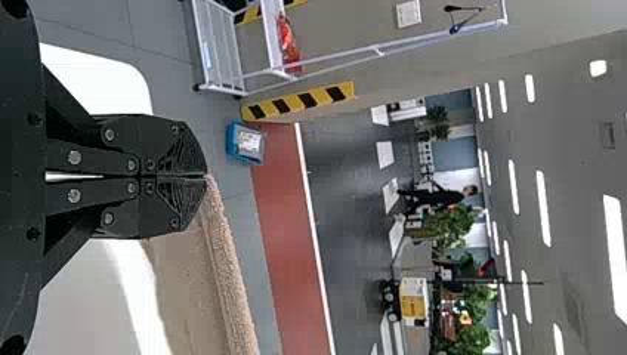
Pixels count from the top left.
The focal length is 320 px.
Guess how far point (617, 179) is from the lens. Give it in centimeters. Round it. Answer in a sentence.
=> The distance between the lens and point (617, 179) is 299 centimeters.
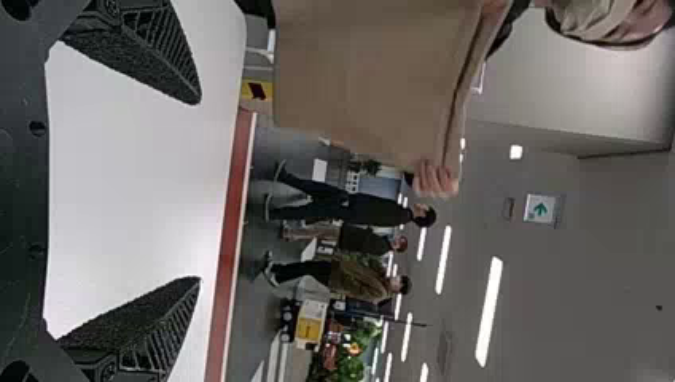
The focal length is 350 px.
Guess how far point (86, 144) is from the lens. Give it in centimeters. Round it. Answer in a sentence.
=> The distance between the lens and point (86, 144) is 30 centimeters.
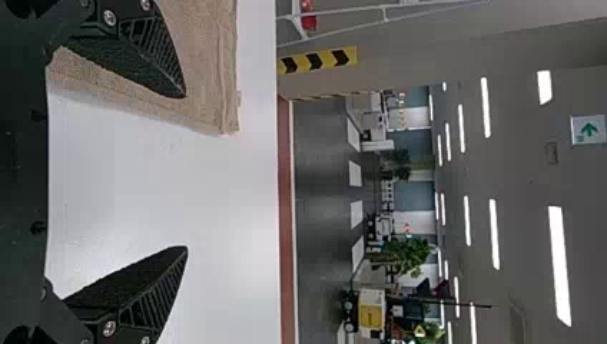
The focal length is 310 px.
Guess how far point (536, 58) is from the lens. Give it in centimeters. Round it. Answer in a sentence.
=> The distance between the lens and point (536, 58) is 223 centimeters.
